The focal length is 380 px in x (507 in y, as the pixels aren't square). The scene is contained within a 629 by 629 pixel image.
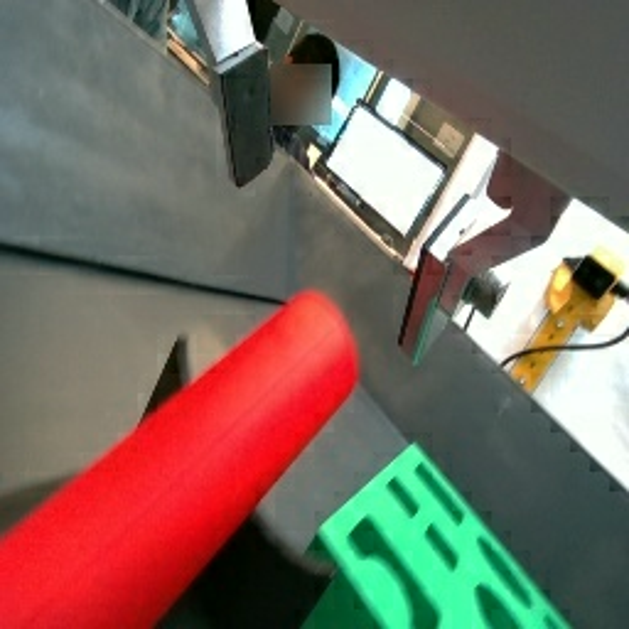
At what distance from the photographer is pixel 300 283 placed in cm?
66.2

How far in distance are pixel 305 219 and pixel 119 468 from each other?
0.573 m

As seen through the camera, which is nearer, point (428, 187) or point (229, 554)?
point (229, 554)

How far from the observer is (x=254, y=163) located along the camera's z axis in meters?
0.158

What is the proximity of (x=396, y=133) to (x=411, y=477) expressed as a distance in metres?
2.394

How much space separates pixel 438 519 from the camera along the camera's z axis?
325 millimetres

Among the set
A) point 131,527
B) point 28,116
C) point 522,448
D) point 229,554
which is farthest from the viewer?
point 522,448

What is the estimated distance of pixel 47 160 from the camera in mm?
317

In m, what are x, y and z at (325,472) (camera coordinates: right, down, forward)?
(0.017, 0.114, 0.367)

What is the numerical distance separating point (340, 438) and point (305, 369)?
28.1cm

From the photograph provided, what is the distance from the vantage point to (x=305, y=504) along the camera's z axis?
315mm

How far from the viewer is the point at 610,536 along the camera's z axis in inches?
18.03

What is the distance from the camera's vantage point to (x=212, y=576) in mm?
188

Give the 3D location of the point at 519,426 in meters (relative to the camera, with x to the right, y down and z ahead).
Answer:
(0.287, 0.113, 0.514)

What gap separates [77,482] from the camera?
0.433 feet

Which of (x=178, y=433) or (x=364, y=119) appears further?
(x=364, y=119)

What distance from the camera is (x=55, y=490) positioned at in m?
0.186

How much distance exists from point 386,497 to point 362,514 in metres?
0.046

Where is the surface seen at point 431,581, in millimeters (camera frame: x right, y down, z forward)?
(83, 134, 255)

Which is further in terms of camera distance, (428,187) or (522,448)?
(428,187)

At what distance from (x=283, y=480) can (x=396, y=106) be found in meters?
3.855

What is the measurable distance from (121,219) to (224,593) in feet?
0.953

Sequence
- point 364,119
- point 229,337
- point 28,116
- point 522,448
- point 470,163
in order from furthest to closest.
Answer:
point 470,163 → point 364,119 → point 522,448 → point 229,337 → point 28,116
